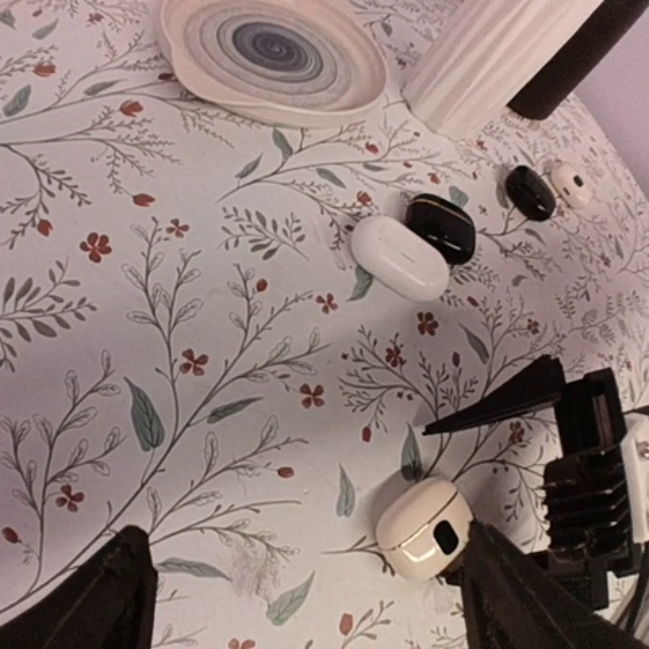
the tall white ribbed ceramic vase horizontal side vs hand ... right
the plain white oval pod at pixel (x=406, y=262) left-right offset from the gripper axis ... 5.7 centimetres to the right
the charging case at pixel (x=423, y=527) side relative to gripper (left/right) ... right
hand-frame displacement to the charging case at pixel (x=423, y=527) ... 5.6 centimetres to the right; 9.3 centimetres down; 7.9 centimetres forward
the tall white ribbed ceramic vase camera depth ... 27.9 centimetres
